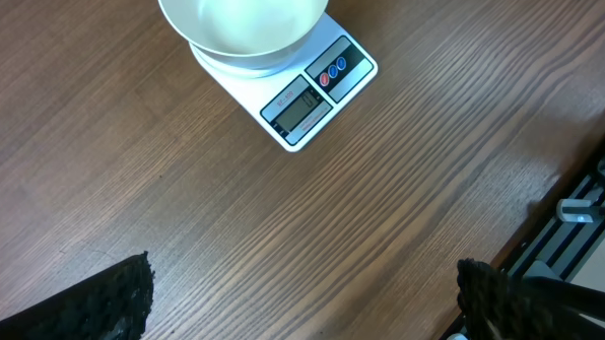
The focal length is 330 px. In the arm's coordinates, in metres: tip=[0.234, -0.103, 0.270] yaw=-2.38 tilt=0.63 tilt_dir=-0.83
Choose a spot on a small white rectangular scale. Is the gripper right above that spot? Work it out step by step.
Small white rectangular scale: at (294, 99)
Spot straight below the gripper: (306, 231)
Error right in the image ≈ -0.016 m
Error up in the image ≈ 0.147 m
Image right, in the arm's axes = (cos(yaw), sin(yaw)) = (cos(-2.38), sin(-2.38)) = (-0.724, -0.690)
Image up, in the arm's axes = (-sin(yaw), cos(yaw)) = (0.690, -0.724)
Move = error right · image right + error up · image up = -0.016 · (-0.724, -0.690) + 0.147 · (0.690, -0.724) = (0.113, -0.095) m
New position = tip + move = (0.234, -0.103) + (0.113, -0.095) = (0.347, -0.198) m
Length of the move = √(0.113² + (-0.095)²) = 0.148 m
Lined up (within 0.02 m)? 0.148 ≥ 0.02, so no
